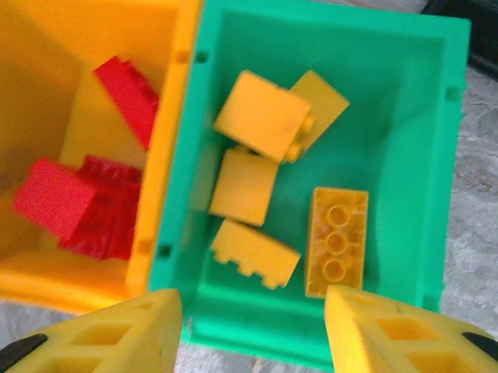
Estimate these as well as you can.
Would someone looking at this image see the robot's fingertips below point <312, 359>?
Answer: No.
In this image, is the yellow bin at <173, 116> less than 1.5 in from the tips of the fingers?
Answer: No
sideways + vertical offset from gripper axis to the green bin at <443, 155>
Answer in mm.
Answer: The gripper should go 81 mm right and 29 mm up.
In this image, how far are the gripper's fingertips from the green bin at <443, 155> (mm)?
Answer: Close to 101 mm.
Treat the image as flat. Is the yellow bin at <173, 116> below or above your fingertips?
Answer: The yellow bin at <173, 116> appears above the fingertips in the image.
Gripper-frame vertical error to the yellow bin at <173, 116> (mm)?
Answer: Shift 42 mm up.
